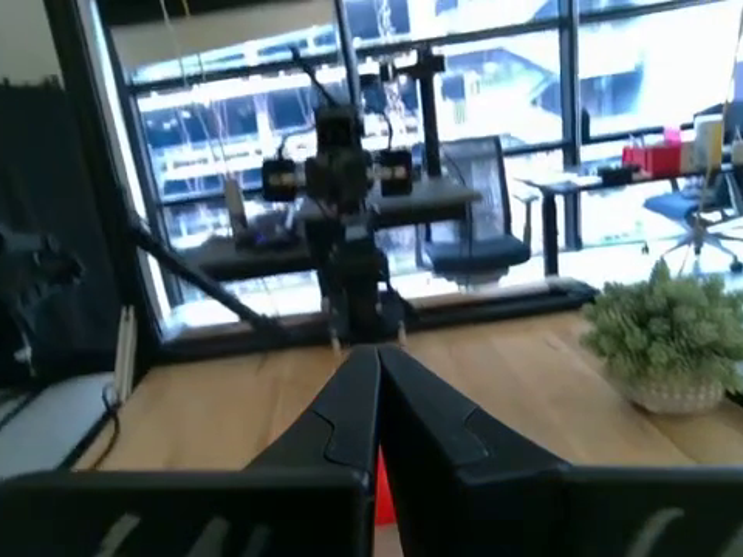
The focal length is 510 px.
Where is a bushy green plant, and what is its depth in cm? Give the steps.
Location: (667, 338)
Opposite edges: (668, 380), (674, 277)
Size in pixels = sqrt((674 - 668)**2 + (380 - 277)**2) = 103 px
Physical size ~ 10.3 cm
Depth = focal length * physical size / size in pixels = 510 * 10.3 / 103 = 51.0 cm
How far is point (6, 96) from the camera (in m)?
2.77
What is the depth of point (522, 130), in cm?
364.3
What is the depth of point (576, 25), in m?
3.45
